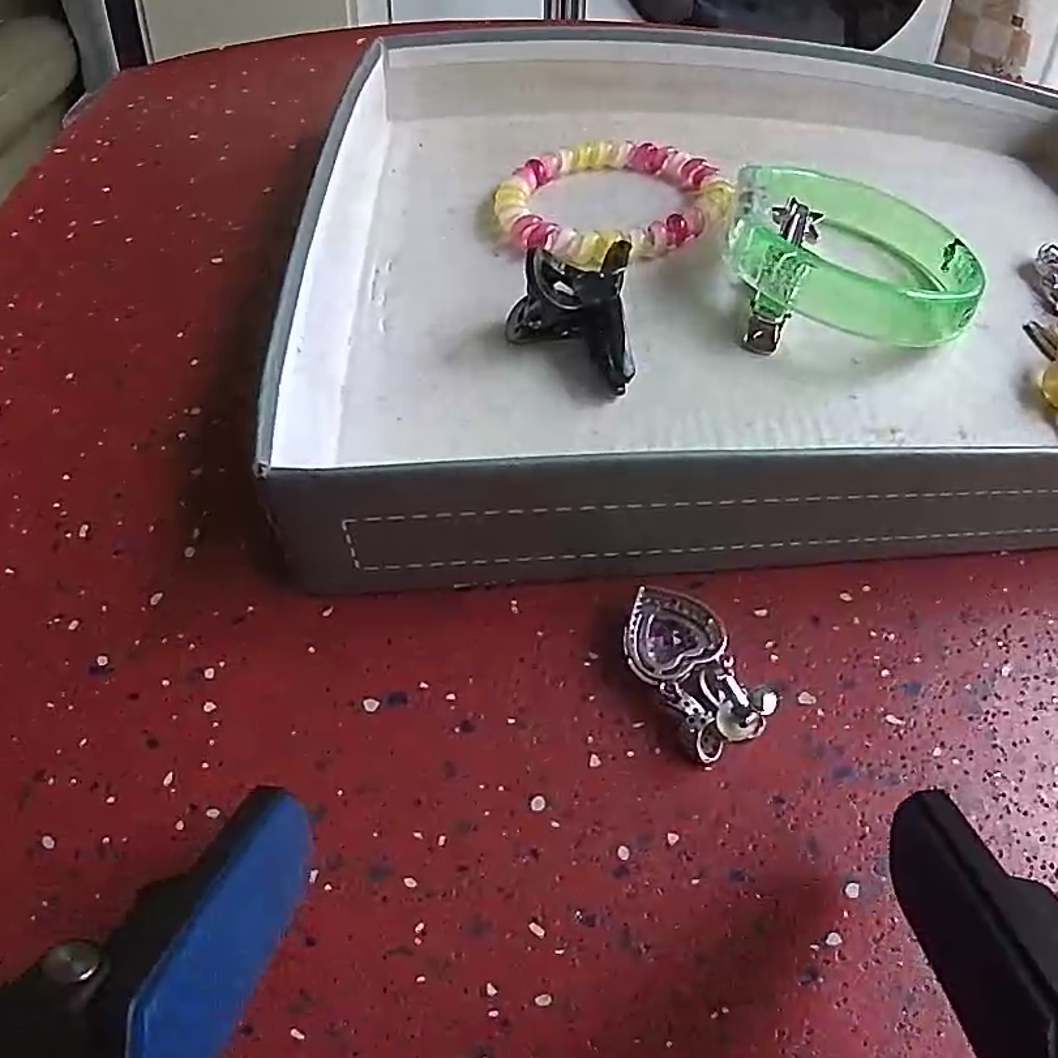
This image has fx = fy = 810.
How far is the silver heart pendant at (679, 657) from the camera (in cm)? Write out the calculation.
True size ≈ 3.3 cm
Opposite edges: (632, 599), (747, 741)
Size in the image = √((747 - 632)² + (741 - 599)²) = 183 px
Distance = focal length × true size / size in the image = 810 × 3.3 / 183 = 14.6 cm
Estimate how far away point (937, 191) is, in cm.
25.3
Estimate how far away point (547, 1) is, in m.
0.829
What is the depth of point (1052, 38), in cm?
101.5
